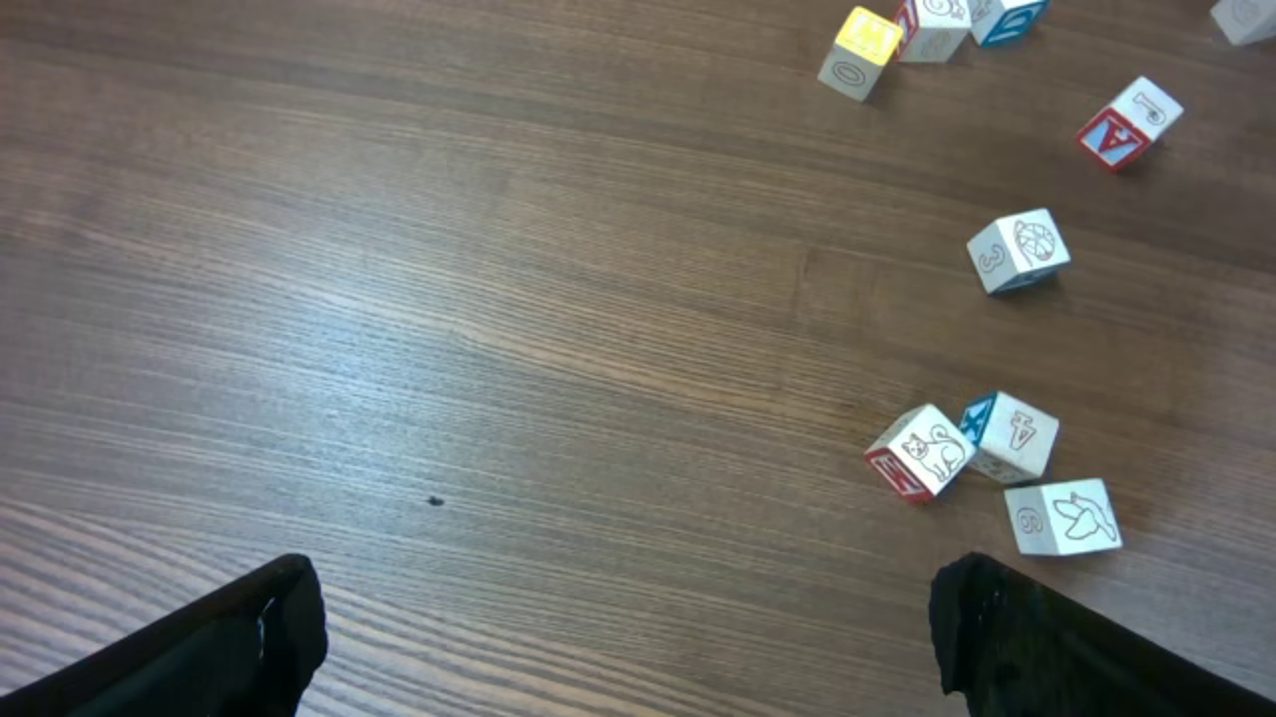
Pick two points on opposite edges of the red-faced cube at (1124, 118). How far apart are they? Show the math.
True size ≈ 3.1 cm
Opposite edges: (1109, 103), (1151, 145)
Apparent size = sqrt((1151 - 1109)^2 + (145 - 103)^2) = 59 px
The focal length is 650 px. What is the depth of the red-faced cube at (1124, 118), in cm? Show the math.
Depth = focal length * true size / apparent size = 650 * 3.1 / 59 = 34.2 cm
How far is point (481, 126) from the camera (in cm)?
35.4
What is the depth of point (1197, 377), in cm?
33.4
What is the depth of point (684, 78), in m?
0.369
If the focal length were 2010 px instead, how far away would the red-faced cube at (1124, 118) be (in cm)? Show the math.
Depth = focal length * true size / apparent size = 2010 * 3.1 / 59 = 105.6 cm
